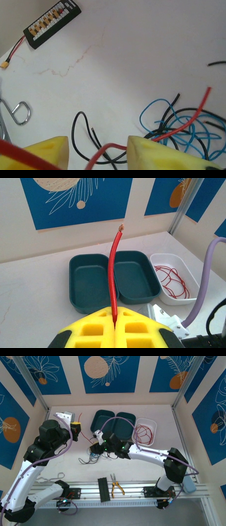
Operator: Distance of the black plug strip near x=52, y=20 from the lens? In centimetres, please. Round it. Leave out the unit.
Robot: 43
Operator: Please identify which of the surface at x=119, y=145 and the surface at x=22, y=78 is nearest the camera.
Robot: surface at x=119, y=145
Operator: How much distance separates the camera from the surface at x=198, y=141? In centimetres, please. Round it. Leave out the unit.
Robot: 25
Operator: What's the depth to the surface at x=114, y=22? In centimetres, please. Round it. Leave out the unit.
Robot: 39
Operator: Camera-wise, the surface at x=24, y=86 or the surface at x=180, y=121, which is closer?
Robot: surface at x=180, y=121
Operator: The surface at x=114, y=22 and the black plug strip near x=52, y=20: distance? In centimetres, please. Round it. Leave out the unit.
Robot: 15
Operator: Please determine how far apart the surface at x=24, y=86 and the surface at x=198, y=141 are. In centimetres, please. Round it. Leave out the unit.
Robot: 33
Operator: Could you work out the distance between the surface at x=180, y=121 and the surface at x=22, y=78? In centimetres, please. Round it. Leave out the unit.
Robot: 33
